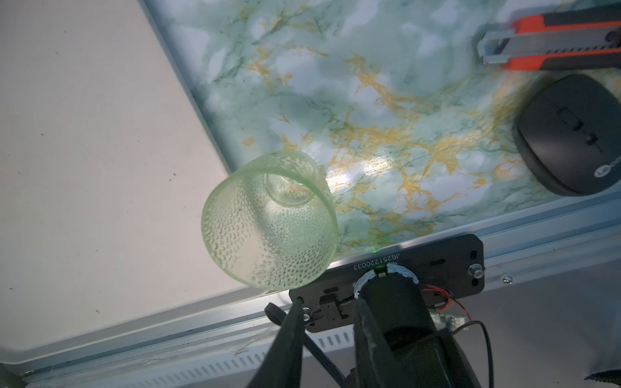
> If someone wants the gripper to back off from the orange box cutter, which way, right or left, should they move it in the camera's view?
left
> To slide the black mouse toward the centre of the photo, which side of it should I push, right or left?
right
